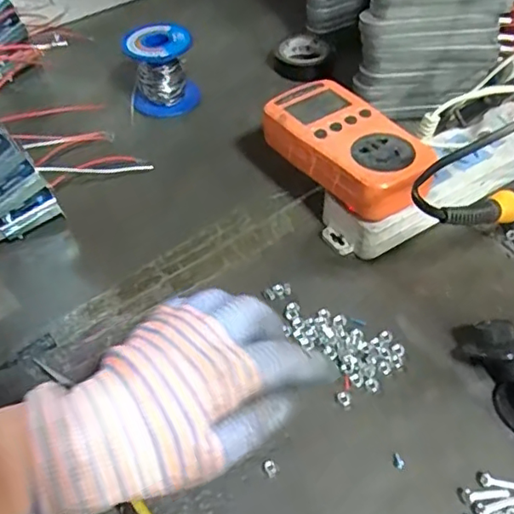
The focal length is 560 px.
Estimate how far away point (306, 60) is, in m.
0.562
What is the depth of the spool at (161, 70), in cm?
53.0
